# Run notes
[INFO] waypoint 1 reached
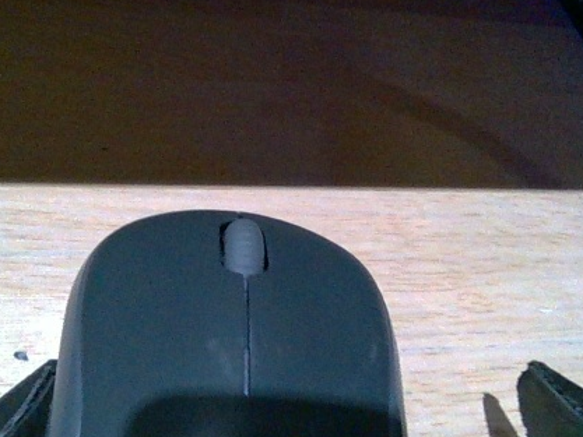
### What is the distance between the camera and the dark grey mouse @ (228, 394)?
Around 78 millimeters

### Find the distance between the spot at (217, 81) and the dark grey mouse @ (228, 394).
Around 103 millimeters

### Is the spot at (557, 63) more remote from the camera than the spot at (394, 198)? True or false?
True

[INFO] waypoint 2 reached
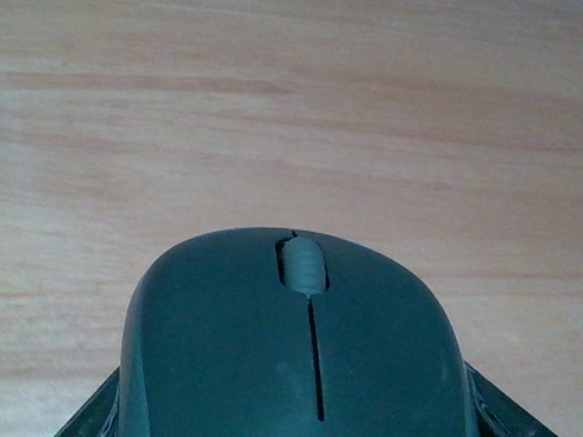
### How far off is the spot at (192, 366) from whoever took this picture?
Around 77 millimeters

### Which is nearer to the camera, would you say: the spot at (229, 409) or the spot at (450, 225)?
The spot at (229, 409)

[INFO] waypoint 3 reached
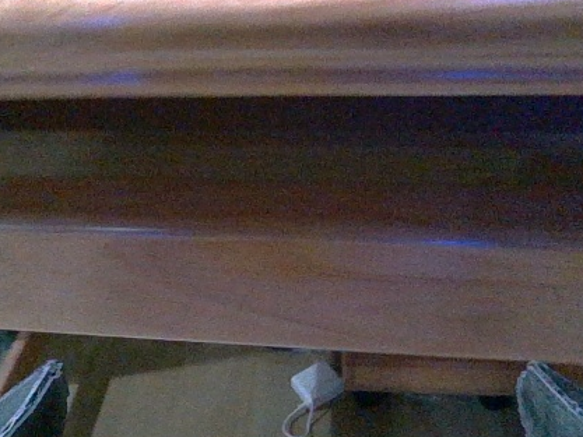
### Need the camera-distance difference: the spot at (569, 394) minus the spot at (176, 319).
Around -44 millimeters

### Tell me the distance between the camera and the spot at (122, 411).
Around 814 millimeters

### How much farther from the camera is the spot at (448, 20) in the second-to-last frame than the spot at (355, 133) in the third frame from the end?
158 millimeters

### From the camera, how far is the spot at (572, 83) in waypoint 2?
Around 296 millimeters

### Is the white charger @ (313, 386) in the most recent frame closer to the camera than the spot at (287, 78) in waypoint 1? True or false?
False

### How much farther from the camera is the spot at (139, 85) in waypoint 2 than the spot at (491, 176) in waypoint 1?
43 millimeters

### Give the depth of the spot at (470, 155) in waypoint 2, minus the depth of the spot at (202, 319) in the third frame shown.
88 millimeters

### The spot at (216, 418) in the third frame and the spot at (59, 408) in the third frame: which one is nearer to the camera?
The spot at (59, 408) in the third frame

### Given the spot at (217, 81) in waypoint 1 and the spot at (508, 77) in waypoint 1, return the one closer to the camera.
The spot at (217, 81) in waypoint 1

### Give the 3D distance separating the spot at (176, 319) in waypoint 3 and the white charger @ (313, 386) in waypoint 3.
Around 736 millimeters

